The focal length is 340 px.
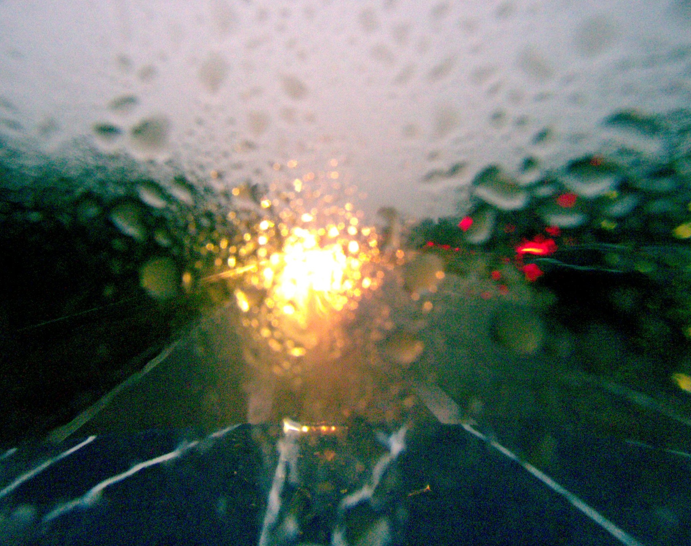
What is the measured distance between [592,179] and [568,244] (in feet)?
27.8

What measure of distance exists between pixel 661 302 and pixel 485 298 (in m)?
4.21

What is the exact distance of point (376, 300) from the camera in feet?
36.3

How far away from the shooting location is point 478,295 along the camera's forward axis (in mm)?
11914

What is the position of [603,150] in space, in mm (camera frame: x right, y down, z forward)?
(40357, -19726, 60039)

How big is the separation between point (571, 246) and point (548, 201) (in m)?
14.2

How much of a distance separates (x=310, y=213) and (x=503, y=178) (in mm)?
71763

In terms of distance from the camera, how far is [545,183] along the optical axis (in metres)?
61.4

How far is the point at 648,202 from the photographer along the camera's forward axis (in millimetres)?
41918

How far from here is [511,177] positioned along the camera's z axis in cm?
6771

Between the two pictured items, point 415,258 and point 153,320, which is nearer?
point 153,320

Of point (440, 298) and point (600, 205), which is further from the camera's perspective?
point (600, 205)

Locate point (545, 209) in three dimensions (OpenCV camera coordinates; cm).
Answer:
(3130, -1037, 5942)

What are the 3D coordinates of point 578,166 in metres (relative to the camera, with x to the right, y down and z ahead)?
(29.53, -13.94, 48.48)

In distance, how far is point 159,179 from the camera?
757 inches

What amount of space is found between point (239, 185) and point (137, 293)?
43825 millimetres

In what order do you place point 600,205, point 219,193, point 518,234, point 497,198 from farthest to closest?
point 518,234 → point 497,198 → point 219,193 → point 600,205

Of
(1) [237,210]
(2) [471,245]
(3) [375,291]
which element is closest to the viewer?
(3) [375,291]

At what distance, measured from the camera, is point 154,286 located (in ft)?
63.3

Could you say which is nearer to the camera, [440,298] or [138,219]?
[440,298]

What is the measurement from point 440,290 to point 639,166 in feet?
141

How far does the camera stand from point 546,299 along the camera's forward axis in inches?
352

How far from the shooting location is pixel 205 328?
737 centimetres
